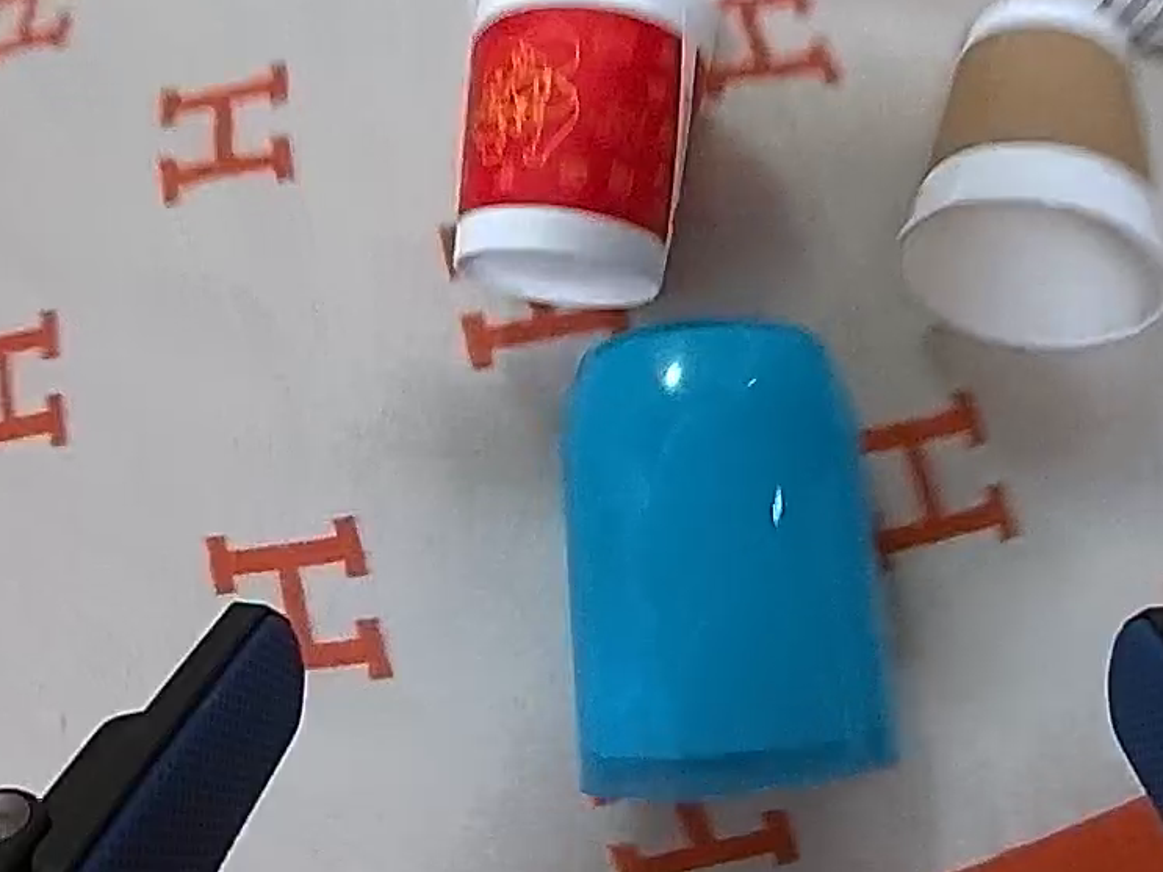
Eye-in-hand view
Suppose the brown paper cup at (1044, 174) and the short red cup at (575, 127) swapped spots. In the image, which side of the brown paper cup at (1044, 174) would the short red cup at (575, 127) then be on: left or right?
Answer:
Right.
Rotate the picture so its left edge becomes the top. Is the brown paper cup at (1044, 174) now above or below the blue plastic cup at (719, 565)?
Answer:
Below.
If a horizontal line sweeps up the photo from its bottom edge, which would it touch first, the blue plastic cup at (719, 565) or the short red cup at (575, 127)?
Answer:
The blue plastic cup.
